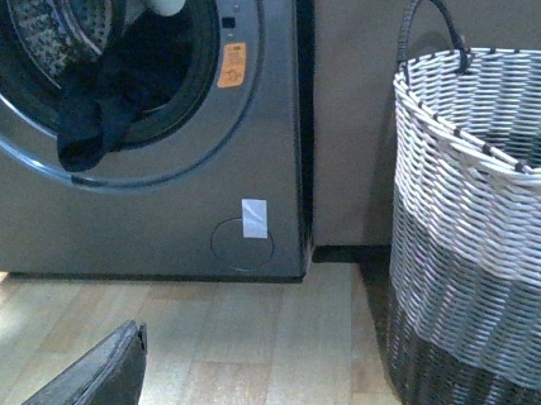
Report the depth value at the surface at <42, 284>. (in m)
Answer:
1.002
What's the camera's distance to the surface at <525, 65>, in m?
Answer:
0.690
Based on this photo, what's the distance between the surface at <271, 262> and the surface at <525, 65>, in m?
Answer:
0.502
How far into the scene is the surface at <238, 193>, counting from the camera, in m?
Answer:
0.825
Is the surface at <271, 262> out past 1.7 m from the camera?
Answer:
No.
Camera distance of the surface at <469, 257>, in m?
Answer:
0.497
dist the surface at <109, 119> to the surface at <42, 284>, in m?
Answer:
0.410
